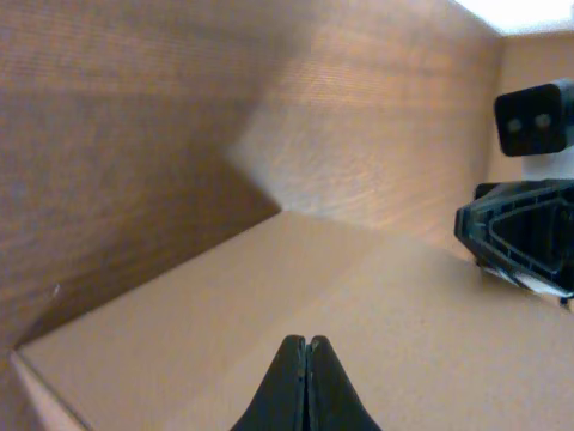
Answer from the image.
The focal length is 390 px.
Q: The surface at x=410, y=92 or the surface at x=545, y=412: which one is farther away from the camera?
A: the surface at x=410, y=92
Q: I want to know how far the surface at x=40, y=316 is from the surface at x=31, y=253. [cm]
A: around 3.2 centimeters
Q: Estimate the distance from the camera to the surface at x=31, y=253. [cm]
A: around 18.4 centimeters
